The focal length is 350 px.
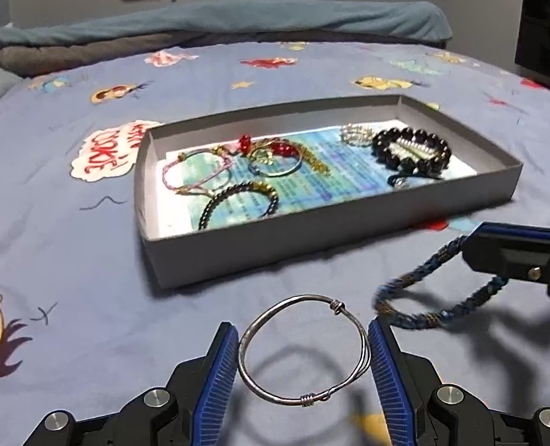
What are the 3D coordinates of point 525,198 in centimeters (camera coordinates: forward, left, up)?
(25.7, -22.1, 2.5)

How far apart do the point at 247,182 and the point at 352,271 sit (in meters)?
0.12

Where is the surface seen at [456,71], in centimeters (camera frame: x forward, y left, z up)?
(74.2, -44.6, 39.1)

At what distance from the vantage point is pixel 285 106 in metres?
0.36

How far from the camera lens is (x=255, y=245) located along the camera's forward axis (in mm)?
197

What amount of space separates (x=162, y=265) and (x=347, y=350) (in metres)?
0.11

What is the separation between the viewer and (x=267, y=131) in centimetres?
36.3

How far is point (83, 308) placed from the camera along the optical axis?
7.15 inches

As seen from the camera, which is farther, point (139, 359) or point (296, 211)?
point (296, 211)

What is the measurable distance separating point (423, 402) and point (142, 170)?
10.25 inches

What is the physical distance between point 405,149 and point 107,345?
31.5 centimetres

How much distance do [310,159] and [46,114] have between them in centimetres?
51.0

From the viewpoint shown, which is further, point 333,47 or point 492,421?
point 333,47

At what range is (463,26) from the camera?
1.80m

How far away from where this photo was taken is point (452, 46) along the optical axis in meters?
1.97

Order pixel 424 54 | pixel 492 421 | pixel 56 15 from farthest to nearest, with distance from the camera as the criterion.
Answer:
1. pixel 56 15
2. pixel 424 54
3. pixel 492 421

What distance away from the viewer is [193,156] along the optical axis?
335 mm

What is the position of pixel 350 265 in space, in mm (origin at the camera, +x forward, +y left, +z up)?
(203, -44, -25)

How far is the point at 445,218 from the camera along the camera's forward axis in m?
0.24

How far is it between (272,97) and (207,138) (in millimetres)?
200

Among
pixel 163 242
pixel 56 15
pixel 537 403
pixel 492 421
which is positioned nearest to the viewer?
pixel 492 421

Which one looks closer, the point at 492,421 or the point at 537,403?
the point at 492,421

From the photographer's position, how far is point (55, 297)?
187 mm
